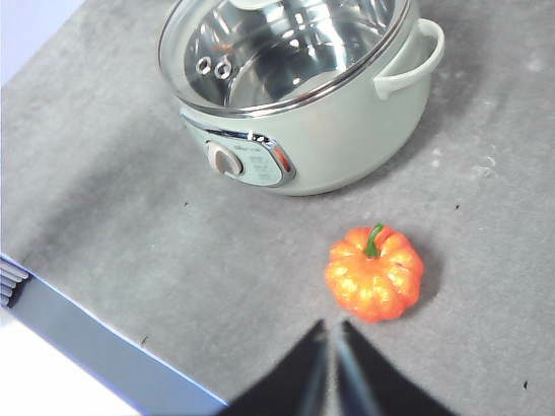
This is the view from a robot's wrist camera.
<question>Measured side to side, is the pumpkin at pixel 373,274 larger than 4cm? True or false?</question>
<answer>True</answer>
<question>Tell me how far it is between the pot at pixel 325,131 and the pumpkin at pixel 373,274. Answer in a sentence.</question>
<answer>Measured in 3D, the distance from the pot at pixel 325,131 to the pumpkin at pixel 373,274 is 12.6cm.</answer>
